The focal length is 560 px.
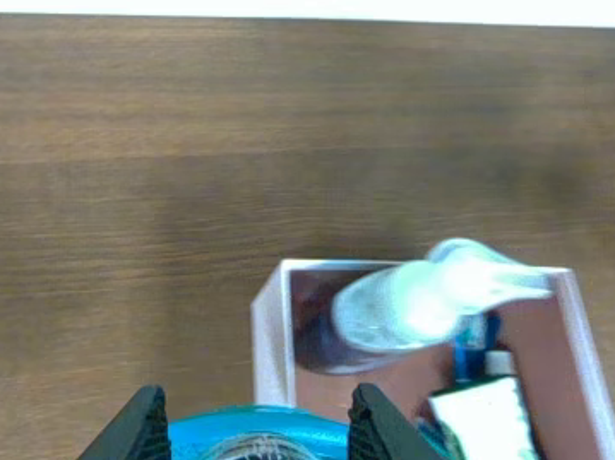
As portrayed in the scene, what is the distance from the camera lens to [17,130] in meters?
0.406

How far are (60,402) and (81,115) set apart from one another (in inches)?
8.61

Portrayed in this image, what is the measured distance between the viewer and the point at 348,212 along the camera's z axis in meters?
0.456

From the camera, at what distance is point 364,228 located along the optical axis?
0.454 m

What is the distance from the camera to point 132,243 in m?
0.395

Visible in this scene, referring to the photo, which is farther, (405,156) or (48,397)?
(405,156)

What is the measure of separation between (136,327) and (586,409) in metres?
0.290

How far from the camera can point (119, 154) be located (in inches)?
16.56

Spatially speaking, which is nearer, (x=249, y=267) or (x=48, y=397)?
(x=48, y=397)

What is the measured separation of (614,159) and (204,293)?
0.427m

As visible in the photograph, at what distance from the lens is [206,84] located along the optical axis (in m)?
0.471

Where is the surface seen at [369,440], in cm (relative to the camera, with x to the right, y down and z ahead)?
(0.9, 3.0, 8.1)

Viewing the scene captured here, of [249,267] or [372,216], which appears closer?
[249,267]

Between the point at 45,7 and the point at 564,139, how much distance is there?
495 mm

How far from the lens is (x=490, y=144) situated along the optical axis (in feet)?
1.738

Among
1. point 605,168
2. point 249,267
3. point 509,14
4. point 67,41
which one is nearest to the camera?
point 249,267

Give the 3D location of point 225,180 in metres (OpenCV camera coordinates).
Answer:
(-0.066, -0.040, 0.437)

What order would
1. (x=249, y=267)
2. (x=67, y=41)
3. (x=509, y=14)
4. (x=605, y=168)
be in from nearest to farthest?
(x=249, y=267) < (x=67, y=41) < (x=605, y=168) < (x=509, y=14)

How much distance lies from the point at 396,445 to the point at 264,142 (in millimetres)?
404

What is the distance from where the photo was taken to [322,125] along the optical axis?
48.7 centimetres

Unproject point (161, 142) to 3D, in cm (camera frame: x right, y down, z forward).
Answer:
(-11.6, -7.0, 43.5)

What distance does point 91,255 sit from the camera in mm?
383

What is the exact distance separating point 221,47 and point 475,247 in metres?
0.324
